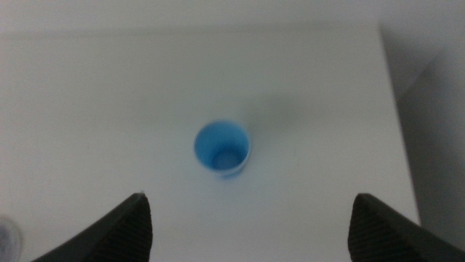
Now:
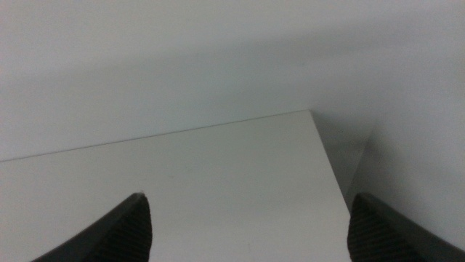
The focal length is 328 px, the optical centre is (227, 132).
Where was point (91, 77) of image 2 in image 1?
out of view
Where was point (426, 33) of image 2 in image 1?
out of view
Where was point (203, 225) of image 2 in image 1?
[249, 126]
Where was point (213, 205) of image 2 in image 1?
[261, 109]
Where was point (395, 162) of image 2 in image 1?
[455, 91]
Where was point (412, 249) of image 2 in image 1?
on the gripper
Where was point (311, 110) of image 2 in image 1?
[380, 21]
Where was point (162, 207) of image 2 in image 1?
[209, 103]
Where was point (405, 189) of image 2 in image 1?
[458, 120]
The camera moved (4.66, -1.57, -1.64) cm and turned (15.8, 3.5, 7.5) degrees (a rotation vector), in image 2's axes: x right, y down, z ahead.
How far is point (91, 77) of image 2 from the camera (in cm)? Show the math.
In image 1: out of view, so can't triangulate
Depth ~ 47.7 cm
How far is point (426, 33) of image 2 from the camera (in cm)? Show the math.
In image 1: out of view, so can't triangulate
Depth ~ 48.5 cm
